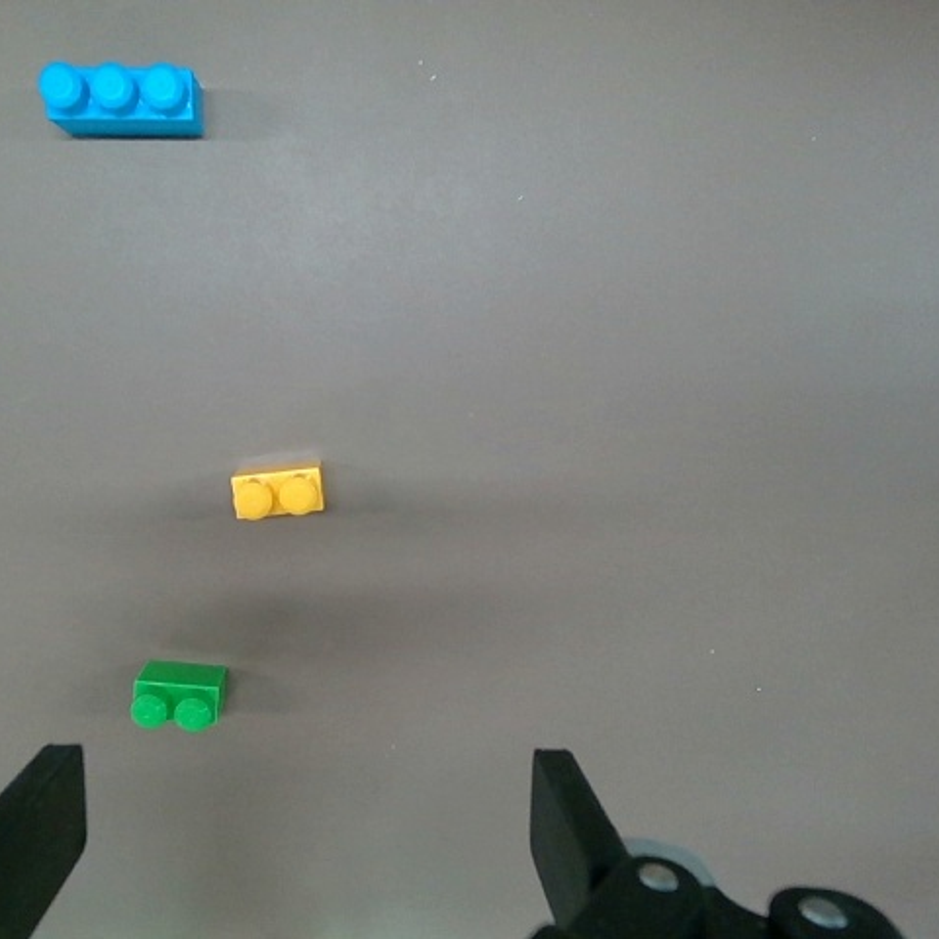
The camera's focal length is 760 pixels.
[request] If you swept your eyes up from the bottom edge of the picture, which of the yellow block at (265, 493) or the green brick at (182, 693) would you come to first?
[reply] the green brick
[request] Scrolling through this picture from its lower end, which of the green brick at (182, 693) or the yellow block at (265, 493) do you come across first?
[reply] the green brick
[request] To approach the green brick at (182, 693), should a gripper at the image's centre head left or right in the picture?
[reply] left
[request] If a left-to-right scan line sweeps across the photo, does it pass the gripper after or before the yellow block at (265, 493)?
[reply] after
